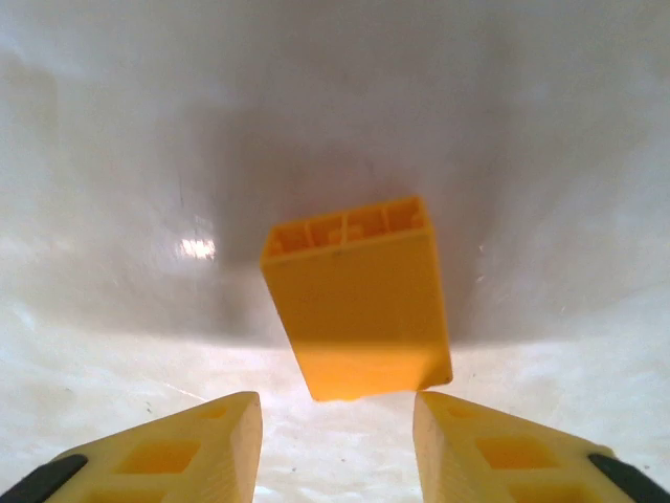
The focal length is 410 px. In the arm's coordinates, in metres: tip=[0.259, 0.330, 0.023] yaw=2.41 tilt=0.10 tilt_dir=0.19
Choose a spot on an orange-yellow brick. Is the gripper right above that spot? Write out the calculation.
Orange-yellow brick: at (352, 277)
Where the gripper would land: (338, 411)
Error right in the image: about 0.003 m
Error up in the image: about 0.037 m
Image right, in the arm's axes = (cos(yaw), sin(yaw)) = (cos(2.41), sin(2.41)) = (-0.744, 0.668)
Image up, in the arm's axes = (-sin(yaw), cos(yaw)) = (-0.668, -0.744)
Move = error right * image right + error up * image up = 0.003 * (-0.744, 0.668) + 0.037 * (-0.668, -0.744) = (-0.027, -0.026) m
Goal = tip + move = (0.259, 0.330) + (-0.027, -0.026) = (0.232, 0.304) m
Length of the move = sqrt((-0.027)^2 + (-0.026)^2) = 0.037 m
Lined up (within 0.02 m)? 0.037 >= 0.02, so no
